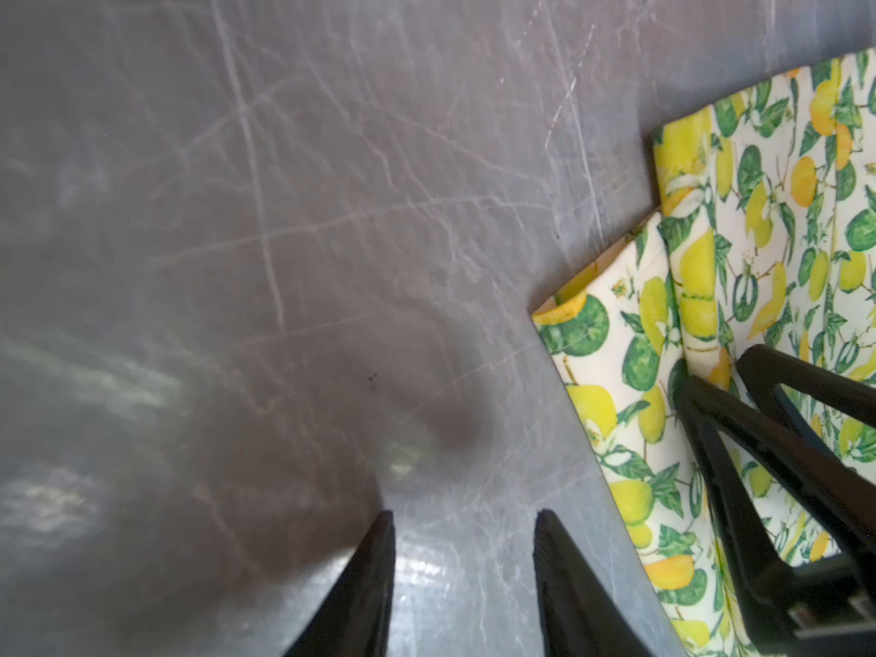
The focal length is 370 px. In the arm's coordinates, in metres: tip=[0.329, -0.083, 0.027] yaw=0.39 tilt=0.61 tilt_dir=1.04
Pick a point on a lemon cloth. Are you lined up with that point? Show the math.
Lemon cloth: at (778, 256)
Going straight down, the gripper lands at: (439, 503)
Error right in the picture ≈ 0.156 m
Error up in the picture ≈ 0.069 m
Picture right, in the arm's axes = (cos(yaw), sin(yaw)) = (cos(0.39), sin(0.39)) = (0.925, 0.380)
Picture up, in the arm's axes = (-sin(yaw), cos(yaw)) = (-0.380, 0.925)
Move = error right × picture right + error up × picture up = 0.156 × (0.925, 0.380) + 0.069 × (-0.380, 0.925) = (0.118, 0.123) m
Goal = tip + move = (0.329, -0.083) + (0.118, 0.123) = (0.447, 0.040) m
Distance to move = √(0.118² + 0.123²) = 0.170 m
Lined up (within 0.02 m)? 0.170 ≥ 0.02, so no
